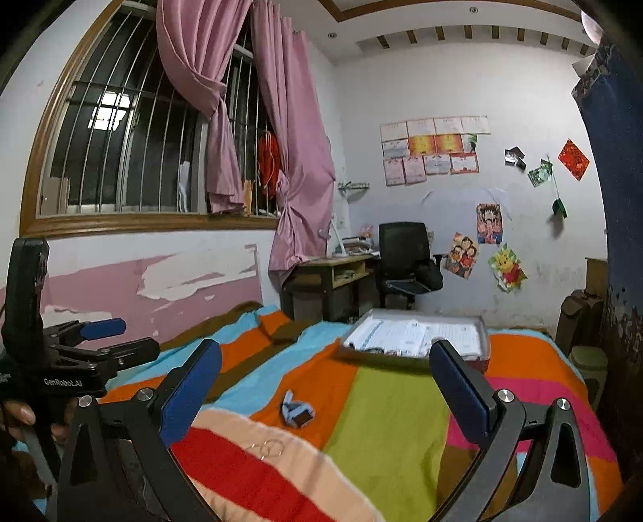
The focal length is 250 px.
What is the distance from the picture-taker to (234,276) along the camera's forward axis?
1261mm

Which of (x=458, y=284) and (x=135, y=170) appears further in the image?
(x=458, y=284)

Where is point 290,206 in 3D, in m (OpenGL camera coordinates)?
(-0.232, 0.454, -1.691)

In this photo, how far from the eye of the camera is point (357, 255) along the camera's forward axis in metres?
1.81

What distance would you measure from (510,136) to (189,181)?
2659 millimetres

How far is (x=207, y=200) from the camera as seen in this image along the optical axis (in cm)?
109.9

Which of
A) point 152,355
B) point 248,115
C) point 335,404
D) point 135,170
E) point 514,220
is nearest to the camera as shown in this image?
point 152,355

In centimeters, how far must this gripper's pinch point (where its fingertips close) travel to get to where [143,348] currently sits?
13.5

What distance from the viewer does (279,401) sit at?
502mm

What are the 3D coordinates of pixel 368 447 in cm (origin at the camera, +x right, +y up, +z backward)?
(7.8, -30.7, -34.4)

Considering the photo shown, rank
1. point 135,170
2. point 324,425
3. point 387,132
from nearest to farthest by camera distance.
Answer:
point 324,425 < point 135,170 < point 387,132

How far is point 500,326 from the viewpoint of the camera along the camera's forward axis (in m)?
1.85

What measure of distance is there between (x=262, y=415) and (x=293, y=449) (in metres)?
0.14

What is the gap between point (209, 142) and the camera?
3.394 feet

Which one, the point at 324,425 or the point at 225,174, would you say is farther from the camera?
the point at 225,174

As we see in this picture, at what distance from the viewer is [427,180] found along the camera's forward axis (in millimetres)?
2095

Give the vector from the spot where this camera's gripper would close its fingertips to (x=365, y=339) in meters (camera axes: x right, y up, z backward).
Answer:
(0.107, -0.141, -0.489)

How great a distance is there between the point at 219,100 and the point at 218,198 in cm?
54.6

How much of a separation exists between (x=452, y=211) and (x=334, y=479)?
7.455 ft

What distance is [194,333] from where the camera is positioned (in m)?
0.96

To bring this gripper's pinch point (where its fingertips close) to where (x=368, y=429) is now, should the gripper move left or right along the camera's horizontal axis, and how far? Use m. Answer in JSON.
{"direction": "right", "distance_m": 0.081}

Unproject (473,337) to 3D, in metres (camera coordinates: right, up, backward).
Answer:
(0.388, -0.173, -0.537)

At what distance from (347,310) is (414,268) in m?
0.90

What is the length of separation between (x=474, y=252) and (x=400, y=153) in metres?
1.20

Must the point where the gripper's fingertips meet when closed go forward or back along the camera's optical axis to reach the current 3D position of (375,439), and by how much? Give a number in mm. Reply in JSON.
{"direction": "forward", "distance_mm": 228}

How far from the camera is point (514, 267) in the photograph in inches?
69.06

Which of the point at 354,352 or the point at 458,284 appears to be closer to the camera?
the point at 354,352
